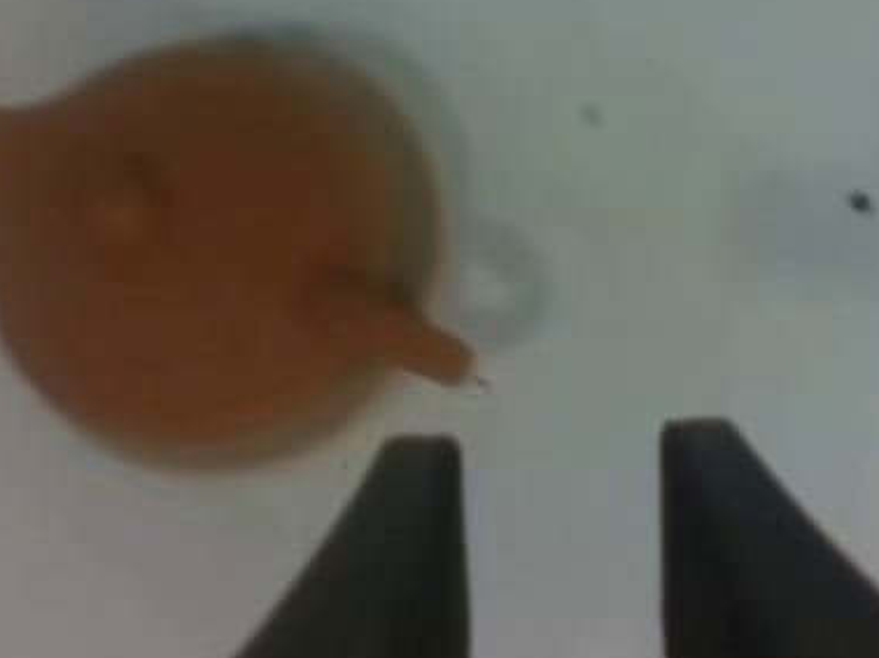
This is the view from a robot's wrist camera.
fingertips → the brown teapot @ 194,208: 184 mm
